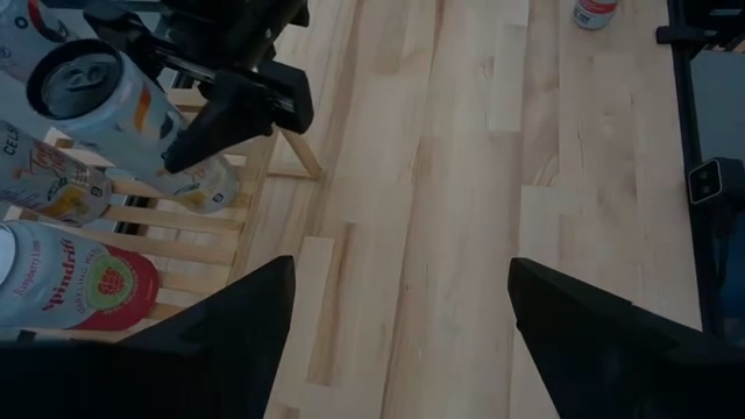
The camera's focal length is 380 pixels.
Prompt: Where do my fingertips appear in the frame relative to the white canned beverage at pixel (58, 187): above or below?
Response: below

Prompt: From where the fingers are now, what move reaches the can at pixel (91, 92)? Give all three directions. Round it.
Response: 17 cm to the left, 5 cm up and 12 cm forward

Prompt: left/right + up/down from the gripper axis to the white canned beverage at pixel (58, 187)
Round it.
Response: 27 cm to the left and 3 cm down

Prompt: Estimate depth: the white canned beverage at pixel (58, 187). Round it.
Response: 31 cm

